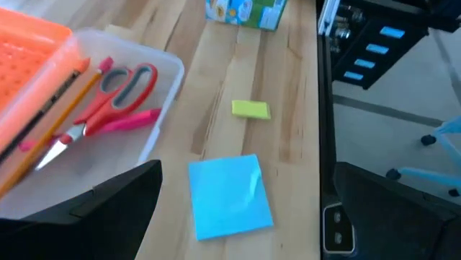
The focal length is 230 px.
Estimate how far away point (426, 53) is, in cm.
199.1
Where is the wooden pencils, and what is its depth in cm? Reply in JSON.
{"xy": [65, 108], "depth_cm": 25.2}
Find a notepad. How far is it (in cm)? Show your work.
Location: (230, 196)
Edges: (223, 158), (234, 233)
Size in pixels = √((234 - 223)² + (233 - 158)²) = 76 px
Real size ≈ 7.7 cm
Distance = focal length × real size / size in pixels = 230 × 7.7 / 76 = 23.3 cm
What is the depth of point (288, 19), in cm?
40.8
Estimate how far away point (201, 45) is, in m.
0.345
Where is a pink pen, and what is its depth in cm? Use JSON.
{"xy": [127, 123], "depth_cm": 24.8}
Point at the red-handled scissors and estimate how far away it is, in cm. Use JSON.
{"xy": [108, 91], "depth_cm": 26.6}
